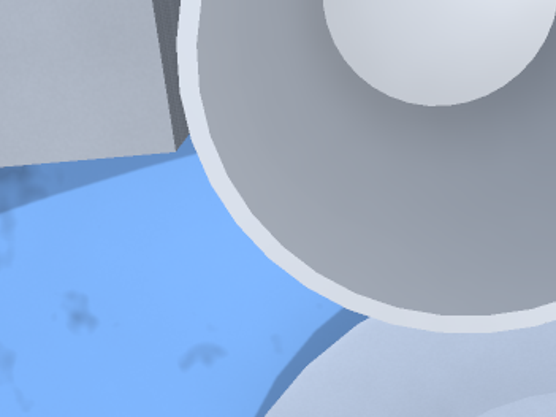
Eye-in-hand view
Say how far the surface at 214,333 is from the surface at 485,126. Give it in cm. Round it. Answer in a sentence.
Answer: The distance from the surface at 214,333 to the surface at 485,126 is 9 cm.
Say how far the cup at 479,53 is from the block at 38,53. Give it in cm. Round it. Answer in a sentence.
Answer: The distance from the cup at 479,53 to the block at 38,53 is 10 cm.
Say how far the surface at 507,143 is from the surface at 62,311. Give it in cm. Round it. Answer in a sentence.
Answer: The distance from the surface at 507,143 to the surface at 62,311 is 13 cm.
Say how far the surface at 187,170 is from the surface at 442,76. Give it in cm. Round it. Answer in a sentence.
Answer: The distance from the surface at 187,170 to the surface at 442,76 is 7 cm.
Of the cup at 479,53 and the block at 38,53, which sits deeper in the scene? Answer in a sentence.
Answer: Given the cup at 479,53 and the block at 38,53, the farther one from the lens is the cup.
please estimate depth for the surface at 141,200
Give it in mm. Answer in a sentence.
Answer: The depth of the surface at 141,200 is 250 mm.
